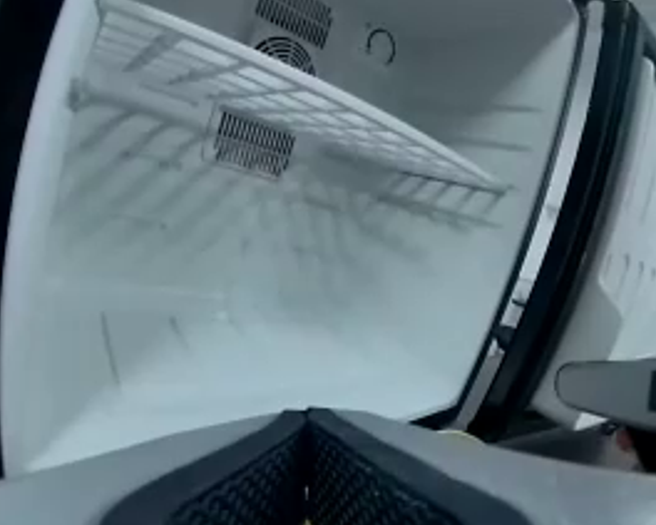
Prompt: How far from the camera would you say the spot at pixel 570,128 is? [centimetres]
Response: 32.4 cm

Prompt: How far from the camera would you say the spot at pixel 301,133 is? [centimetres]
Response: 40.2 cm

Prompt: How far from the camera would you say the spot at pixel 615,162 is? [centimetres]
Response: 29.4 cm

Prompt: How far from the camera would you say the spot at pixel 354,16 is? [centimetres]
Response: 38.1 cm

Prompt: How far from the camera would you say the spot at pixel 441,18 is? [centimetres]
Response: 37.6 cm

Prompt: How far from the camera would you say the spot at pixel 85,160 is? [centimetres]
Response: 27.9 cm

